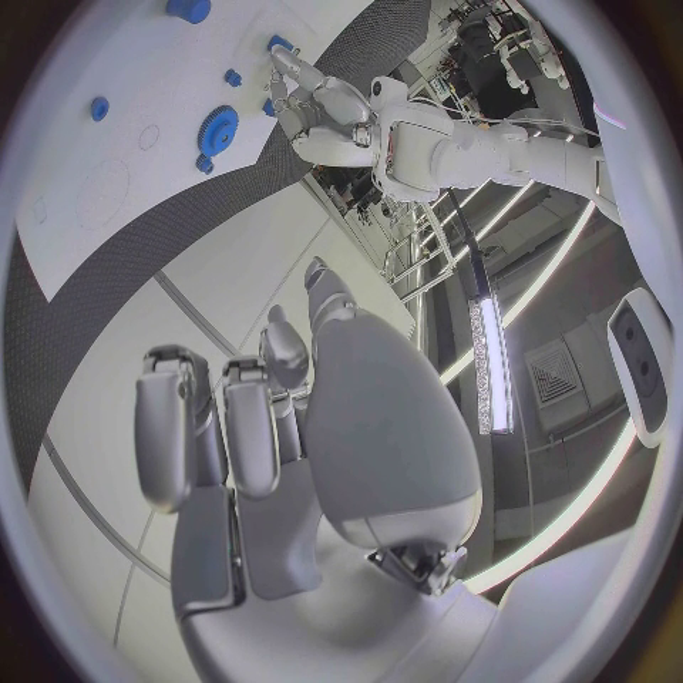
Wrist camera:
What distance separates the spot at (396,322) from the camera (feet)?
4.6
Measure the straight-line distance from the spot at (353,255) to the spot at (244,179). Give it in feet.
3.4
what's the gap in depth from the spot at (359,288) to the spot at (483,441)
Give it in feet.
1.4
